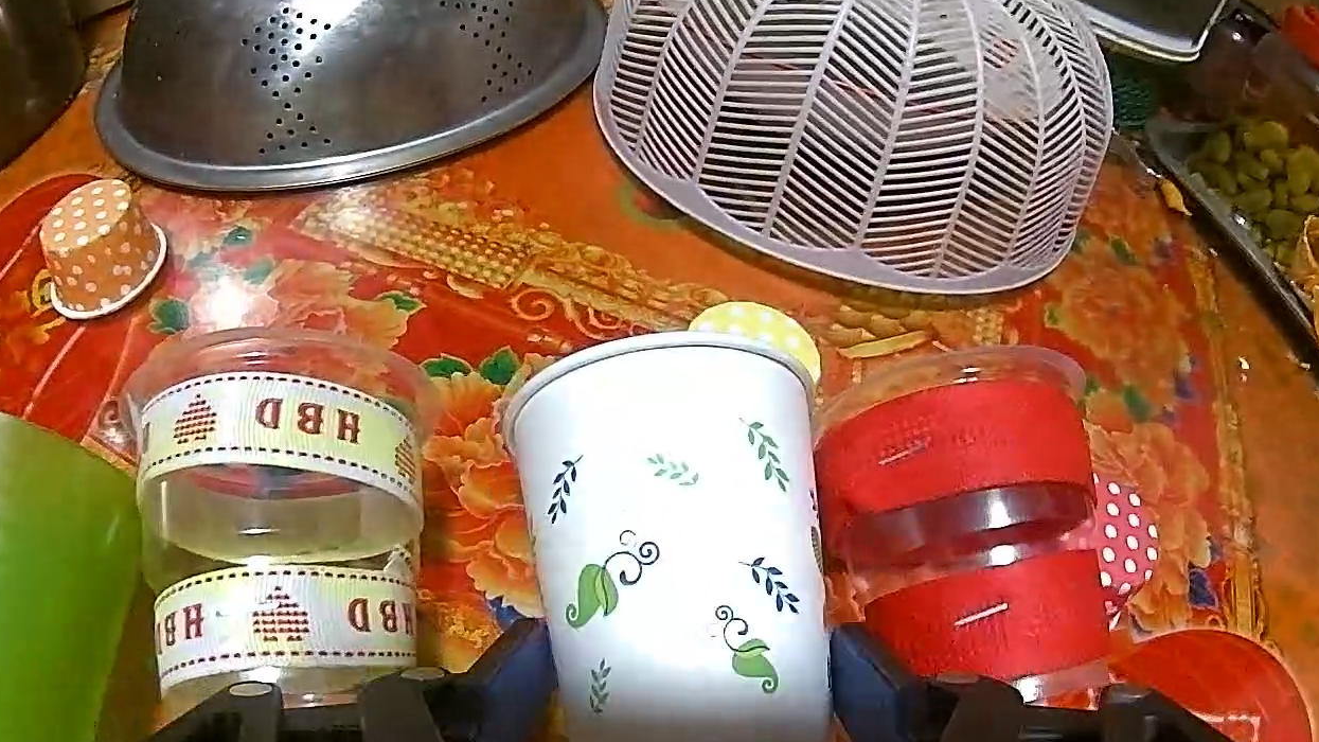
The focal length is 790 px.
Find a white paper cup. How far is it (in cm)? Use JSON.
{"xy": [661, 456], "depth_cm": 13.0}
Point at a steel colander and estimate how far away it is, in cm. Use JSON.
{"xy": [331, 30], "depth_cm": 23.0}
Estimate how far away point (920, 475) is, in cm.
14.9
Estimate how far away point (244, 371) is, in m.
0.123
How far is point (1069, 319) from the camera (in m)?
0.277
